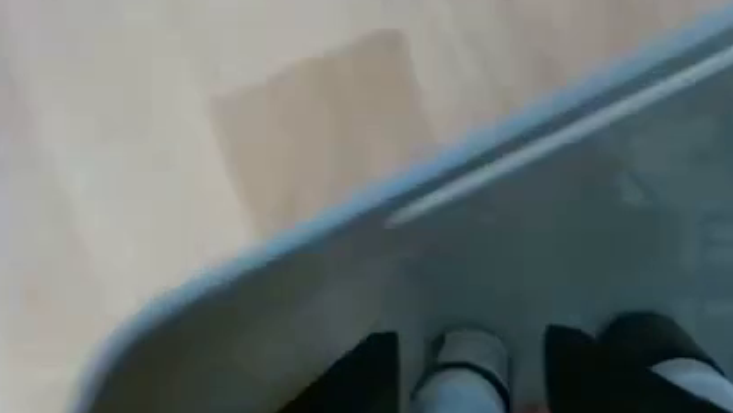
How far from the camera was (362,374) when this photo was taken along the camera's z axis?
0.271 ft

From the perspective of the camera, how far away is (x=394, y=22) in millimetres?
125

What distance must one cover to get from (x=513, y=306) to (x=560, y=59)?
0.171 feet

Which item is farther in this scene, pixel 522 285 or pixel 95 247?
pixel 95 247

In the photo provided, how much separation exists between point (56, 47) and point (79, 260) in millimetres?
52

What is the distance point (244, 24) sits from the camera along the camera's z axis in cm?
13.4

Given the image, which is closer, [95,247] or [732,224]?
[732,224]

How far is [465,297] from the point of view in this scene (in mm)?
125

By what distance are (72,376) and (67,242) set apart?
0.036m

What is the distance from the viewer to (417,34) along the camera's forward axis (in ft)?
0.405

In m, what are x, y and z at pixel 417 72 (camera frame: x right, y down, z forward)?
(0.011, -0.028, 0.124)

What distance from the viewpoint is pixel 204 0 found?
0.136 m

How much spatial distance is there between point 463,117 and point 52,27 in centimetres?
10.2

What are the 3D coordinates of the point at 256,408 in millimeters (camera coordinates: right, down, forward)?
(-27, 50, 142)

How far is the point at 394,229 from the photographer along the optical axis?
12.8 centimetres

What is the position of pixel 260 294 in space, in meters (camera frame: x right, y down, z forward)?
(-0.025, 0.021, 0.139)

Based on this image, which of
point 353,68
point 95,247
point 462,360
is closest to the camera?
point 462,360

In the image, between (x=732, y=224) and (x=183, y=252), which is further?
(x=183, y=252)

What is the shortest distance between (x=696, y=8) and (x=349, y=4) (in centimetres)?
7.0

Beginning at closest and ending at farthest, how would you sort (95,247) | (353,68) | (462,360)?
(462,360) < (353,68) < (95,247)

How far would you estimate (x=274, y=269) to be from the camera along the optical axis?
0.450ft

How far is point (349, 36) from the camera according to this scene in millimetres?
128

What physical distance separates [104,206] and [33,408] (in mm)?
62
